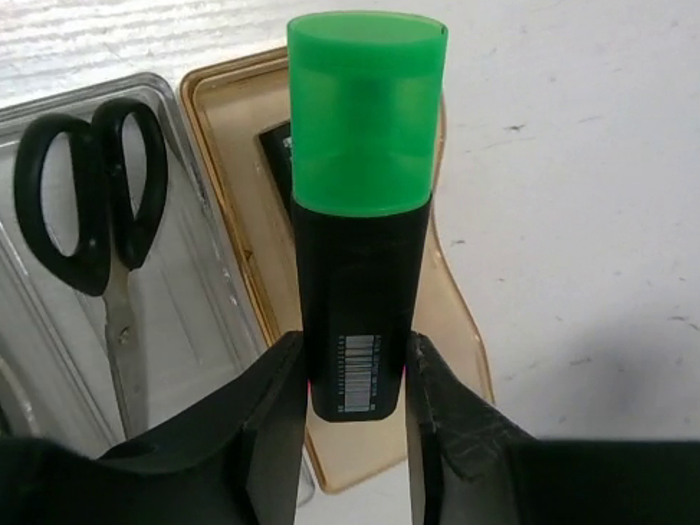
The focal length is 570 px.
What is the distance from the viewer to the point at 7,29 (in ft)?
0.645

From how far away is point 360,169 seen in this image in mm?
103

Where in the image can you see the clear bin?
[194, 320]

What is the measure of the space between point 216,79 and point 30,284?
0.347 ft

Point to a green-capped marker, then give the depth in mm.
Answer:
(364, 206), 107 mm

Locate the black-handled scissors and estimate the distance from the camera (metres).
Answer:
(86,206), 0.188 metres

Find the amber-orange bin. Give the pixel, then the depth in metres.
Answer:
[239,222], 0.242 metres

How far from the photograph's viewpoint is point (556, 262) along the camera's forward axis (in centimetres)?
31.0

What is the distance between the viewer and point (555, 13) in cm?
26.7

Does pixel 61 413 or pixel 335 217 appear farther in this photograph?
pixel 61 413

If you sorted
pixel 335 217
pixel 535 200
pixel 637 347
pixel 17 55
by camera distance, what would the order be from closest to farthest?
pixel 335 217
pixel 17 55
pixel 535 200
pixel 637 347

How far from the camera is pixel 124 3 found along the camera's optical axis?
206mm

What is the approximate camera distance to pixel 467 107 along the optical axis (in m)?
0.265

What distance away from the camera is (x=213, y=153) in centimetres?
23.0

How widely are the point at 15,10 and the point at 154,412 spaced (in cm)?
16.2

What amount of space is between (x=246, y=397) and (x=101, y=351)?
0.538 feet

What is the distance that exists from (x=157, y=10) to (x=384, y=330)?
0.507 ft

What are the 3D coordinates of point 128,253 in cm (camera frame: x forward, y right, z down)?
(21.2, -8.1, -0.3)

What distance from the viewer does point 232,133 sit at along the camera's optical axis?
0.231 meters

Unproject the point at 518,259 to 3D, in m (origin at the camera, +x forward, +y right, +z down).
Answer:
(0.300, 0.091, -0.001)

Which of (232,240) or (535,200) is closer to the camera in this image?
(232,240)
